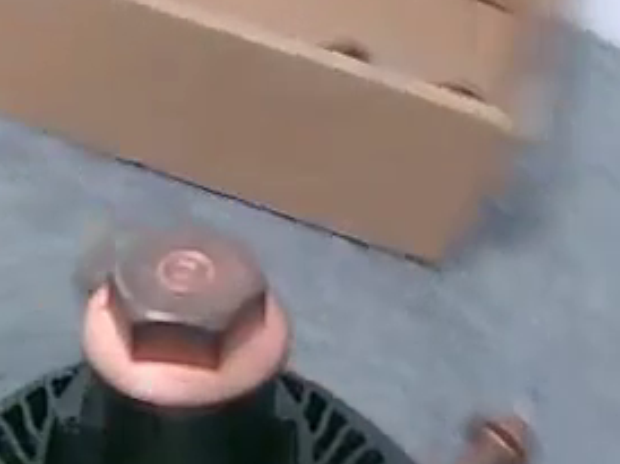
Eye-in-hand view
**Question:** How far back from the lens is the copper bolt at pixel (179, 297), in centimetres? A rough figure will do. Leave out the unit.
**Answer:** 11

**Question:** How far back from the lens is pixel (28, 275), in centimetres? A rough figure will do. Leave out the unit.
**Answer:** 31

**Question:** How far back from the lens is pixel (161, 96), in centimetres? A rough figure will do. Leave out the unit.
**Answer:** 33

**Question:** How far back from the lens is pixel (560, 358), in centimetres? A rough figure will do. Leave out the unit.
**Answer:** 34

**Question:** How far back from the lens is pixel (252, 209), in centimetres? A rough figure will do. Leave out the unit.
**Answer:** 36

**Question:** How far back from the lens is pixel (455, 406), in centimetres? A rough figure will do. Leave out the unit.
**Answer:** 32

